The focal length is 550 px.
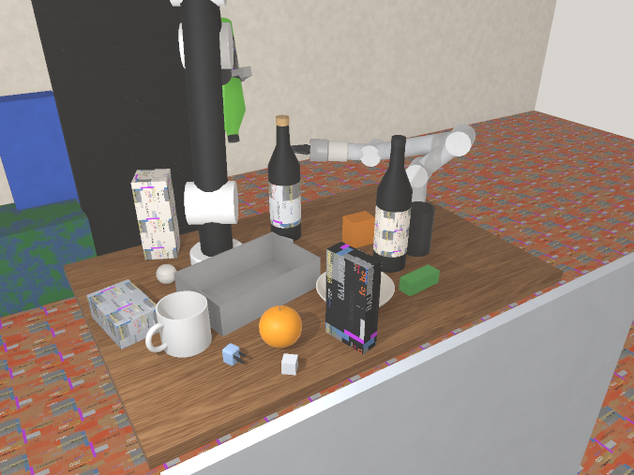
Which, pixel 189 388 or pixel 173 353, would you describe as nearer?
pixel 189 388

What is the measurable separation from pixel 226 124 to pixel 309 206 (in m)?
0.311

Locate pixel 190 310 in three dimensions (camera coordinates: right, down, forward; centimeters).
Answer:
(-23.7, 13.8, 102.8)

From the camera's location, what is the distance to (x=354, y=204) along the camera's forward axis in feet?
5.019

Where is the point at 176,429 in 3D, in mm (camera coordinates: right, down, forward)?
(-213, 293, 827)

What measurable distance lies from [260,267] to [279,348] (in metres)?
0.289

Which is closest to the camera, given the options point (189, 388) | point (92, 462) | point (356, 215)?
point (189, 388)

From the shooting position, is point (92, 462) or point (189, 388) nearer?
point (189, 388)

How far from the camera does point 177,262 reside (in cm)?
125.5

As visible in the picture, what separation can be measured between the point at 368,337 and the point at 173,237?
533 mm

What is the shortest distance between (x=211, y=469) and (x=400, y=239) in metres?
0.694

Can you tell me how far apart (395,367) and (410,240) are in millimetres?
557

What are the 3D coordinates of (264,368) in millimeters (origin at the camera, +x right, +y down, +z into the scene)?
(-90, 228, 945)

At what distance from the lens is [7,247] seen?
2.446 metres

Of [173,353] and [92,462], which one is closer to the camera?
[173,353]

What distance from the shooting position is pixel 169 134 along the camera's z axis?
2.715 m

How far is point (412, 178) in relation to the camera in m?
1.321

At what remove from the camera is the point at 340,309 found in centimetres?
97.5

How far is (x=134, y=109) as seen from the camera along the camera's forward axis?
8.455ft

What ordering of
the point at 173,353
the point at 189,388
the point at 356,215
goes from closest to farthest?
the point at 189,388, the point at 173,353, the point at 356,215

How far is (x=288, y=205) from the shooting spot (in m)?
1.292

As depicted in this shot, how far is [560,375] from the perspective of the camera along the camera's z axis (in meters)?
1.036

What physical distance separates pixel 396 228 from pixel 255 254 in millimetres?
318
